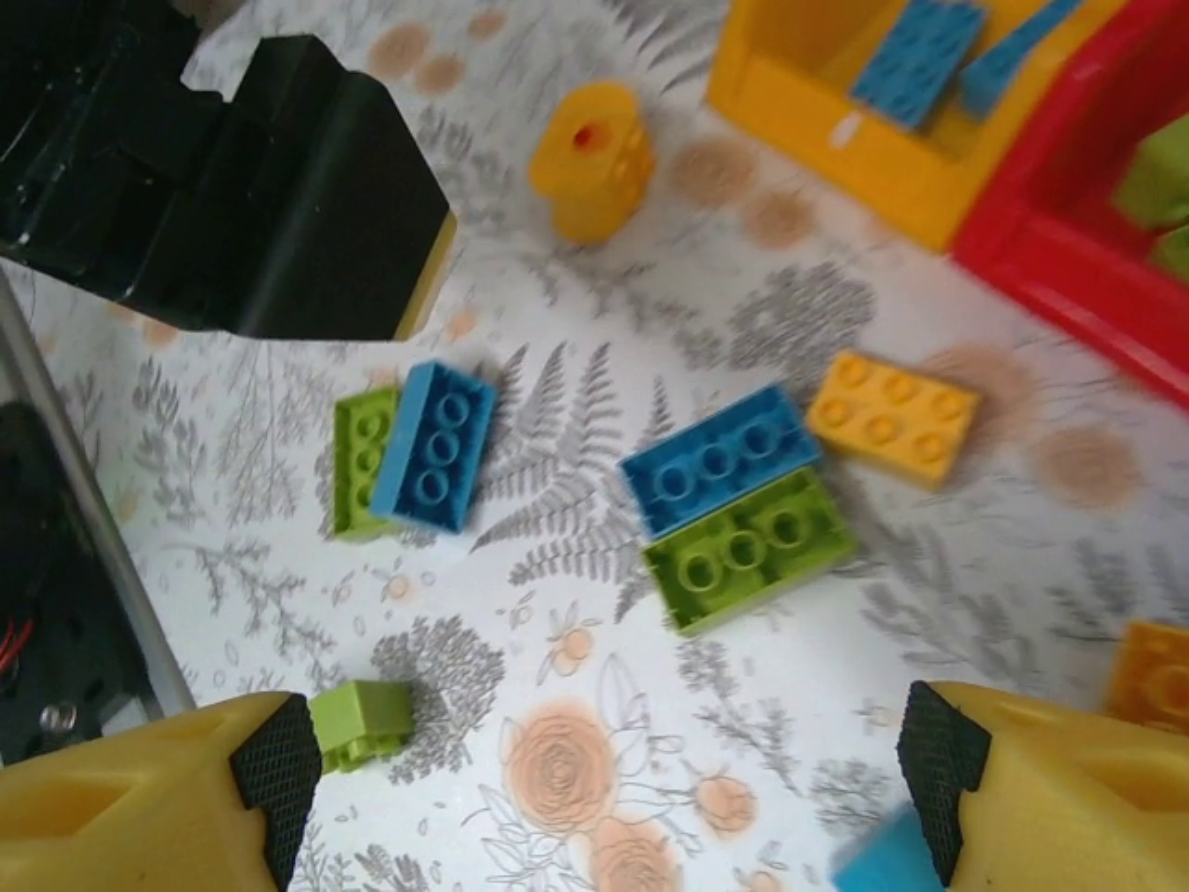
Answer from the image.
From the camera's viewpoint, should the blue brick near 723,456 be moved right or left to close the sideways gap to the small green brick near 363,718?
left
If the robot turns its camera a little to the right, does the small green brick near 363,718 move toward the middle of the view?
no
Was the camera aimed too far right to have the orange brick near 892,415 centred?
no
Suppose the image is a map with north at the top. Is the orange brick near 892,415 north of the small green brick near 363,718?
yes
